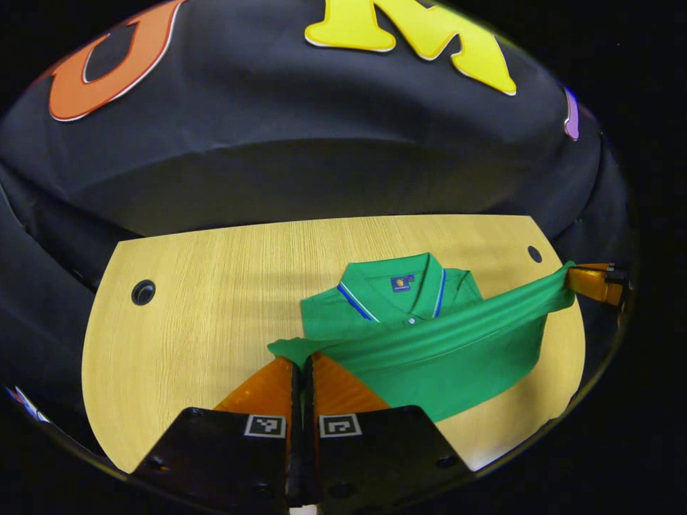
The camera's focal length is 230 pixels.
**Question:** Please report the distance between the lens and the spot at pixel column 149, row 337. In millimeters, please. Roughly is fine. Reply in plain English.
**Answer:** The spot at pixel column 149, row 337 has a depth from the camera of 234 mm.

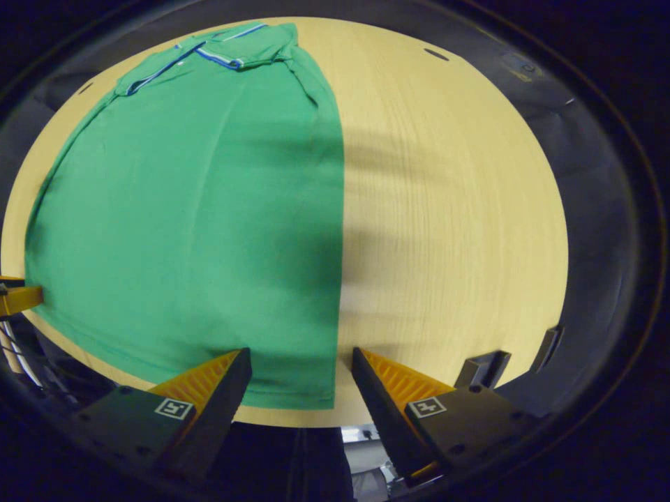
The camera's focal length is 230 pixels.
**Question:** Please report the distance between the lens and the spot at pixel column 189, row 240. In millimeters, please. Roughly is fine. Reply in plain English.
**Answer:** The spot at pixel column 189, row 240 has a depth from the camera of 120 mm.

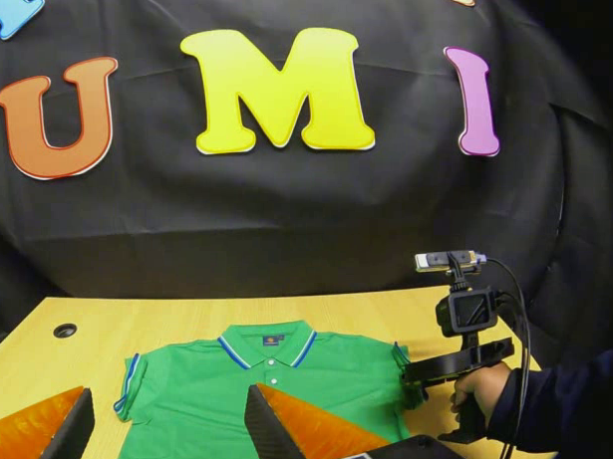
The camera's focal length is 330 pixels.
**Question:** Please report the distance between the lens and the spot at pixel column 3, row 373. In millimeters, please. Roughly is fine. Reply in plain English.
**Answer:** The spot at pixel column 3, row 373 has a depth from the camera of 296 mm.

